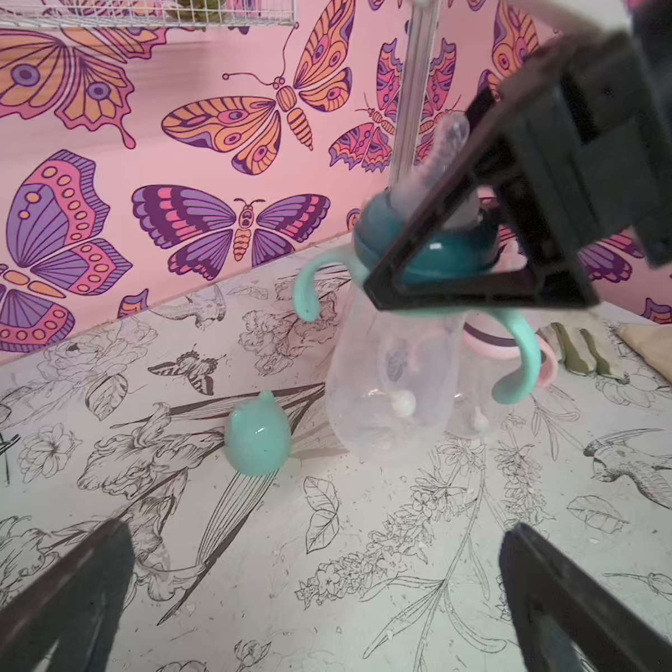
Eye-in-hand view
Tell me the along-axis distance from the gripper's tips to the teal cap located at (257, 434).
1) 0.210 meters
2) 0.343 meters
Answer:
1
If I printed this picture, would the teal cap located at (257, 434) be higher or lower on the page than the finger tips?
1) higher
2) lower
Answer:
1
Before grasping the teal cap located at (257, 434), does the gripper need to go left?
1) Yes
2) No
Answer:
1
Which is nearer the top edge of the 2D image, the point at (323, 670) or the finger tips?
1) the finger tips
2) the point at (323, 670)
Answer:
1
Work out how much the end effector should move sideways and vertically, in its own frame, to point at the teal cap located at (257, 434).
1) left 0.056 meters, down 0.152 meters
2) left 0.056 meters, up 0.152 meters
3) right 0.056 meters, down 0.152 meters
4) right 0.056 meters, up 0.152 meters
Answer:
1
